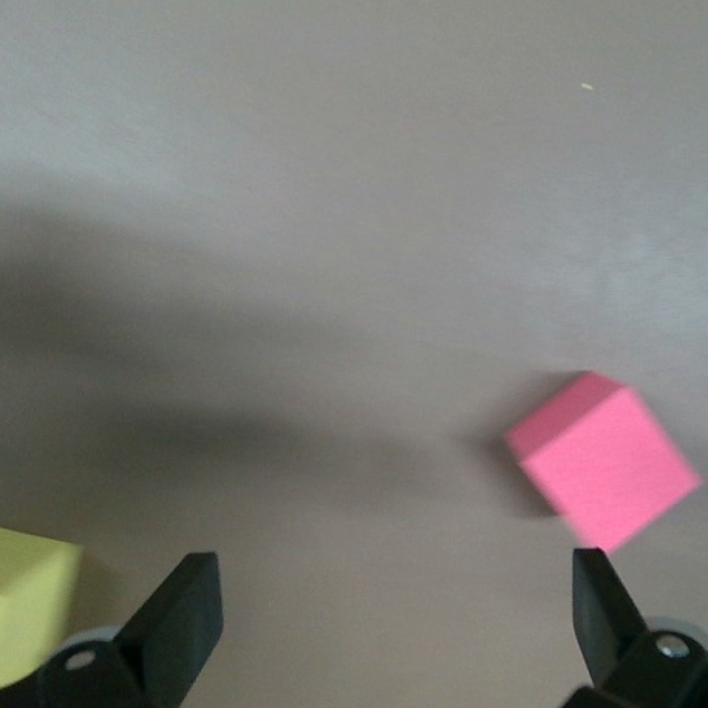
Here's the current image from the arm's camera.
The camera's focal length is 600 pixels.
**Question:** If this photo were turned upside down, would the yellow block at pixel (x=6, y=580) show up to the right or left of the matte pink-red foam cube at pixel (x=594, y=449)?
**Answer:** right

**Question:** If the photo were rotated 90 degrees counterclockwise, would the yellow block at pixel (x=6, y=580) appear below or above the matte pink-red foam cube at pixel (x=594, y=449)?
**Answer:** below

